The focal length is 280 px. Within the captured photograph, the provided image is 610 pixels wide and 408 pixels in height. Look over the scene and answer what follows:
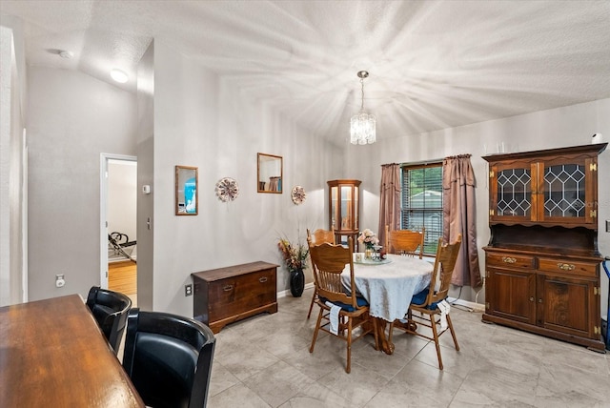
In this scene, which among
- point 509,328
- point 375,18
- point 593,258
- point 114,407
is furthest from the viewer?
point 509,328

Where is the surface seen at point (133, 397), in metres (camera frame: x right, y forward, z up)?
(-0.43, 0.70, -0.49)

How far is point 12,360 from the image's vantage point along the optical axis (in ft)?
2.94

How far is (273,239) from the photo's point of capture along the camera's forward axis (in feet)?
13.7

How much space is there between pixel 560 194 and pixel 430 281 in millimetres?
1810

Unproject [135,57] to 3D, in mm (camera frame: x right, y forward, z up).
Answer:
(-2025, 3336, 1751)

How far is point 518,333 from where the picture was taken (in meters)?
3.00

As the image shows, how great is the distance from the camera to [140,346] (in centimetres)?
105

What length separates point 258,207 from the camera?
13.1ft

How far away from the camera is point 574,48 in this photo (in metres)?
2.25

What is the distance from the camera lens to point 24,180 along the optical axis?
3.14m

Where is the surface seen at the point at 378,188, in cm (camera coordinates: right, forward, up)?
(127, 480, 27)

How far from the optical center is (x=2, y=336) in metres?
1.07

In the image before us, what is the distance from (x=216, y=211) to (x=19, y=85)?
205 centimetres

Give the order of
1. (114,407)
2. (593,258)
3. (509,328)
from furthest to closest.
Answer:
(509,328)
(593,258)
(114,407)

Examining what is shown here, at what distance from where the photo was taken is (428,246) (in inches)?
170

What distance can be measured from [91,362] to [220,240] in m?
2.69

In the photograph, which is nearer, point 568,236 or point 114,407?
point 114,407

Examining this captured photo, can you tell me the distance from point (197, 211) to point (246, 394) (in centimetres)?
202

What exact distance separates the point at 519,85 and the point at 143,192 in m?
4.27

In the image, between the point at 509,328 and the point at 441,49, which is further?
the point at 509,328

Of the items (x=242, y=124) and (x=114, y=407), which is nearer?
(x=114, y=407)

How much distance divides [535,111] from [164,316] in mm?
4266
